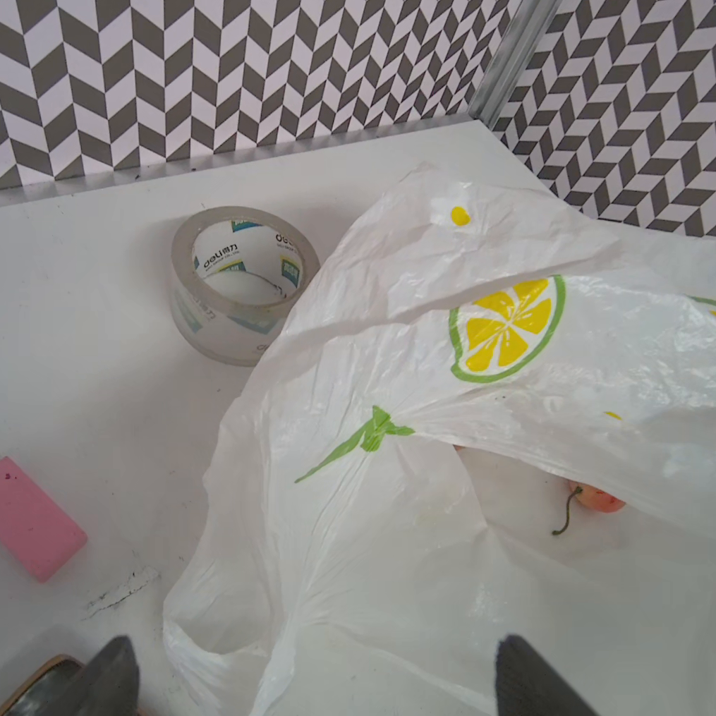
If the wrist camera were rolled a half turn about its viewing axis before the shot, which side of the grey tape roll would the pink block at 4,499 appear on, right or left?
right

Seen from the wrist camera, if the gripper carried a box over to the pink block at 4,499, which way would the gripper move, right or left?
left

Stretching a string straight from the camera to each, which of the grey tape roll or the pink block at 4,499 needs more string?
the grey tape roll

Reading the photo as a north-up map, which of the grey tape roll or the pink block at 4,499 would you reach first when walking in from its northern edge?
the grey tape roll

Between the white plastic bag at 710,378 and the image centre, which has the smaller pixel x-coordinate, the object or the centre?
the centre

